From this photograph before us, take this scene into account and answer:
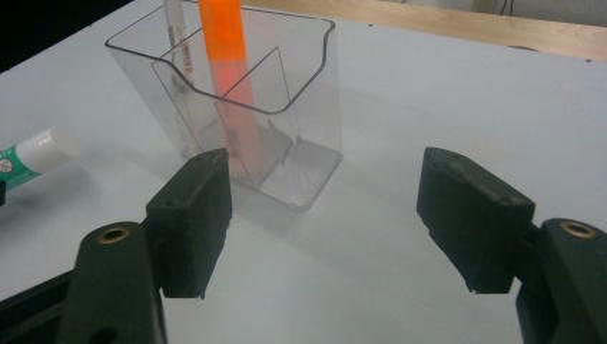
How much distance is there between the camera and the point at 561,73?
0.262 metres

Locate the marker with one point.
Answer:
[229,79]

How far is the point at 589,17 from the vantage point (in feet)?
5.039

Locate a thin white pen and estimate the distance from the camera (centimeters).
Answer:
(175,33), 21.1 centimeters

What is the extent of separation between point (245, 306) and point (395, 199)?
0.114m

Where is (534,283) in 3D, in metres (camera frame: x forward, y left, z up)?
(0.065, -0.049, -0.023)

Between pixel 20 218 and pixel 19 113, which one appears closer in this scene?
pixel 20 218

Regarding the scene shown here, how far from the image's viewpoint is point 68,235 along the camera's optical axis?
0.224 meters

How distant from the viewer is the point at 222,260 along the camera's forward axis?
0.195 m

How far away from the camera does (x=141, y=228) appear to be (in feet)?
0.226

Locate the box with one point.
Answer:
(287, 135)

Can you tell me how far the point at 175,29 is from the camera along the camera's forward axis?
0.210 meters

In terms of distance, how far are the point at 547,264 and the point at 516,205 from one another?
1.3cm

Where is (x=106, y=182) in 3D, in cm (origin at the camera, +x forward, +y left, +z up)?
(25.3, 16.0, -0.9)

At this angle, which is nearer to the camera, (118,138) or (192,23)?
(192,23)

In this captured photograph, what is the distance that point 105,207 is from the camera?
0.776 ft

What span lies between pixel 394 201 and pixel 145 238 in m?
0.168

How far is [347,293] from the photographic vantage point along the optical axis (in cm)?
17.3

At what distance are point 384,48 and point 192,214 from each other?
305 mm

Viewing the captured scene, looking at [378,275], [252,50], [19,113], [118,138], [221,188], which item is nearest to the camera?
[221,188]
